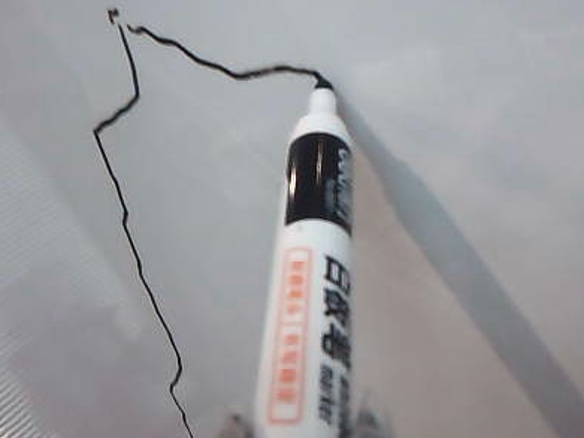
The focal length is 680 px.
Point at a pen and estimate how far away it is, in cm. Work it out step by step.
Location: (308, 301)
Edge pixels: (268, 304), (351, 308)
Size in the image = √((351 − 268)² + (308 − 304)²) = 83 px
True size ≈ 1.4 cm
Depth = focal length × true size ÷ size in the image = 680 × 1.4 ÷ 83 = 11.5 cm
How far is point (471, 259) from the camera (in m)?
0.186
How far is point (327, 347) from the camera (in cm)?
10.3
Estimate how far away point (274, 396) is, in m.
0.096
